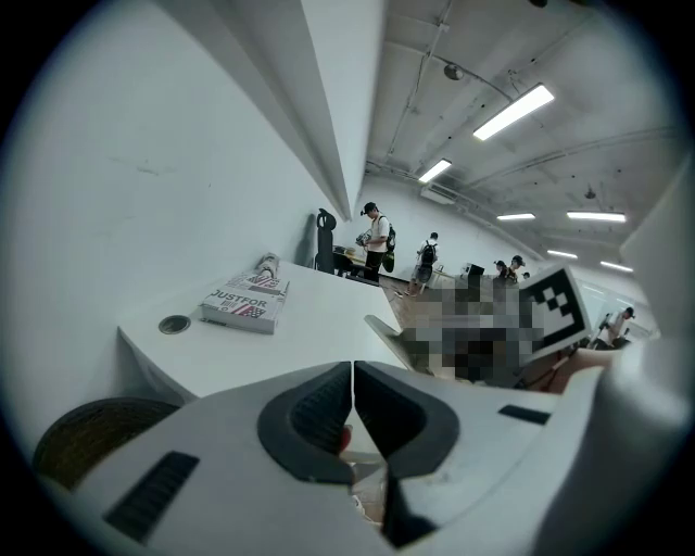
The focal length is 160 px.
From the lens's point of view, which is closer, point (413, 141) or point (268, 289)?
point (268, 289)

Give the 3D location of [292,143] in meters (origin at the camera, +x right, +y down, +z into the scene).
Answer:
(-0.268, -0.646, 0.632)

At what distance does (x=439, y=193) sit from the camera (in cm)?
397.5

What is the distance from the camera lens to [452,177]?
3538 mm

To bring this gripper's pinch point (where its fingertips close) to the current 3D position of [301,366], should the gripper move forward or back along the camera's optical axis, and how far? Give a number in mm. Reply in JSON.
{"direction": "forward", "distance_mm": 157}

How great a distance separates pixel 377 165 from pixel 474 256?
4103mm

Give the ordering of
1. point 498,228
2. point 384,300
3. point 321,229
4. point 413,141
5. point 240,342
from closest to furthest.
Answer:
point 240,342, point 384,300, point 321,229, point 413,141, point 498,228

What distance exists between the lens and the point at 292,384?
0.234 ft

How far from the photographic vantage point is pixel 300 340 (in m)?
0.34

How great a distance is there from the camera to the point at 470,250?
4.53 metres

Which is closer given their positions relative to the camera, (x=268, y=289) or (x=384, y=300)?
(x=268, y=289)

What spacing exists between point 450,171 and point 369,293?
14.698 feet

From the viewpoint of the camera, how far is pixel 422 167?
11.768 feet

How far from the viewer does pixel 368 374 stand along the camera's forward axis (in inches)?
3.39

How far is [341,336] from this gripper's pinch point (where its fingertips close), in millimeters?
299

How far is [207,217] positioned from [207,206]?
0.03 meters

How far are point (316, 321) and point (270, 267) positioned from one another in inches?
12.75

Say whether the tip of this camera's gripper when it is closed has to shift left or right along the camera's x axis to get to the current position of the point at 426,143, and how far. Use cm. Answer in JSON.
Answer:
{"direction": "right", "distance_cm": 161.7}

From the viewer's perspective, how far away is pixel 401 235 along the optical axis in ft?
15.54

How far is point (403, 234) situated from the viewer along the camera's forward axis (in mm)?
4725

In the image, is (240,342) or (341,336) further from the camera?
(341,336)

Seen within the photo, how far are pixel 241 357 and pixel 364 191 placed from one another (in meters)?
5.32

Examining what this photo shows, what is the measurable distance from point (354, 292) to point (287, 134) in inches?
30.60

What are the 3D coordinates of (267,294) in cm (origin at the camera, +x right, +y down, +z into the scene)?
(-21.7, 4.4, 41.2)

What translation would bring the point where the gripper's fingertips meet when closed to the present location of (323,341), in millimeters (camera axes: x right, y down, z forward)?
(-66, 90, 245)

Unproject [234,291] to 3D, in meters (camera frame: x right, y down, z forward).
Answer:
(-0.294, 0.034, 0.369)

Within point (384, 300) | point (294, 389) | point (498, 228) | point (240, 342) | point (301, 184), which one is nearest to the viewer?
point (294, 389)
